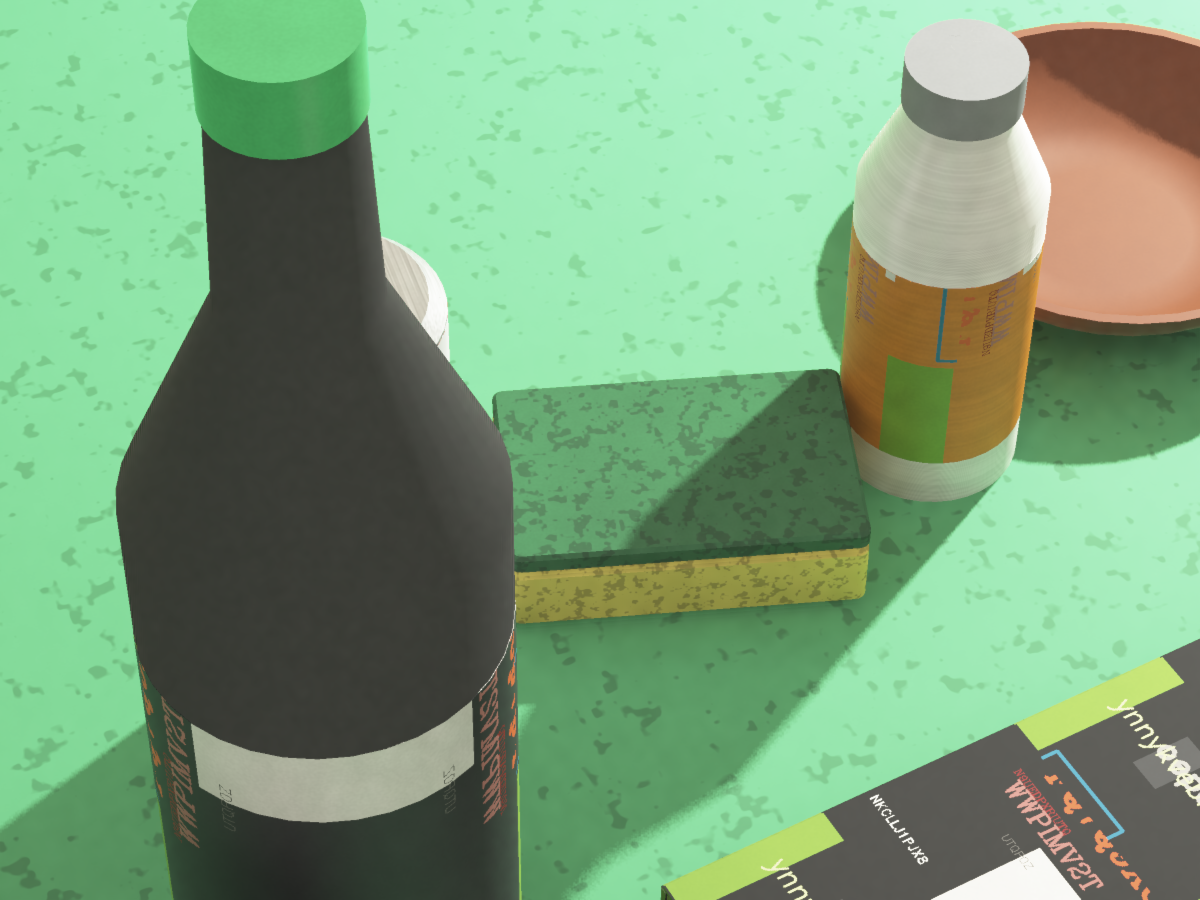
Looking at the spot at (269,664) and the spot at (95,315), the camera sits closer to the spot at (269,664).
From the lens, the spot at (996,295) is about 85.7 cm away.
The vector from the bottle at (945,269) to the sponge at (683,495) has a length of 8.9 cm.
